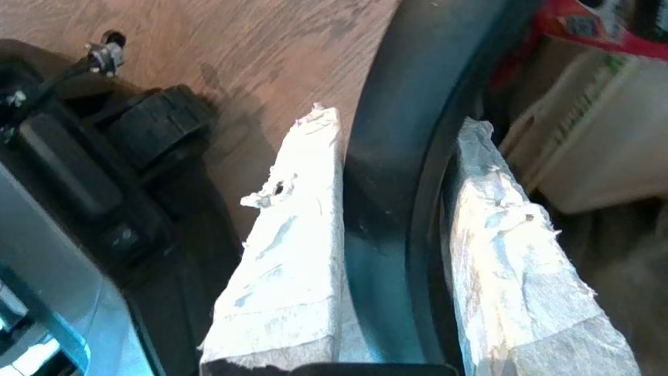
Is the gap between the camera and the point at x=15, y=128 smaller than 20 inches? Answer in JSON.
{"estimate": true}
Can you tell how far the point at x=53, y=39 is from the camera in inches? Answer in JSON.
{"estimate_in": 26.1}
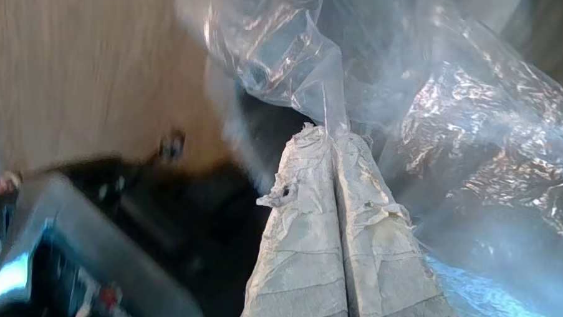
Is the gap between the camera and the point at x=80, y=107 smaller than 60 inches? Answer in JSON.
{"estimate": true}
Can you tell how far the point at x=5, y=127 is from the camera in inches? Answer in JSON.
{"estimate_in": 43.1}
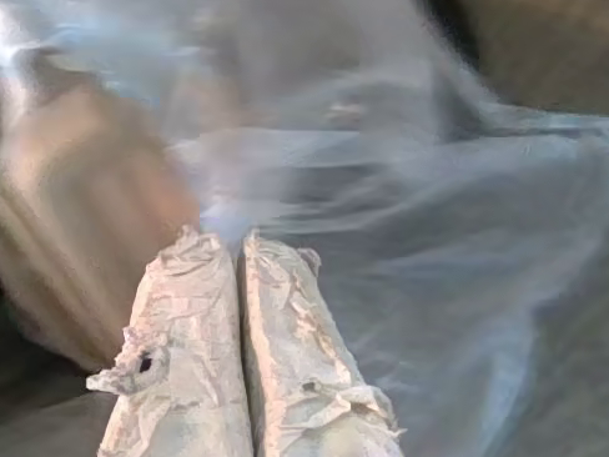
Is the gap between the camera and the point at x=477, y=44 smaller than 7.2 inches? Answer in JSON.
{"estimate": false}
Can you tell how far the point at x=575, y=336 is from the camera in inches? Answer in JSON.
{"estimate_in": 18.0}
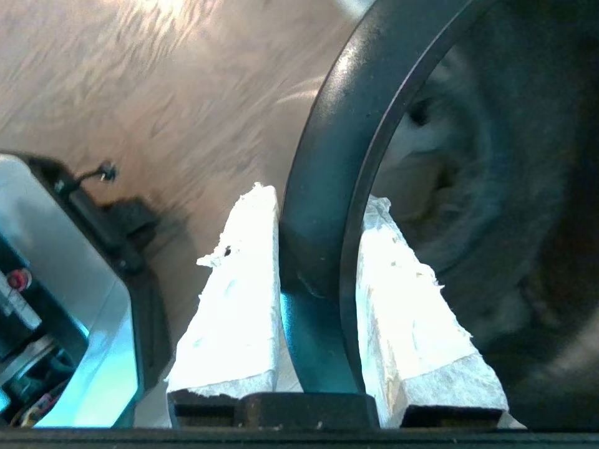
Is the gap between the camera and the point at x=158, y=87 smaller than 50 inches? Answer in JSON.
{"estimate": true}
Can you tell how far the point at x=189, y=257 is from the camera in inches? Answer in JSON.
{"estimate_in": 30.3}
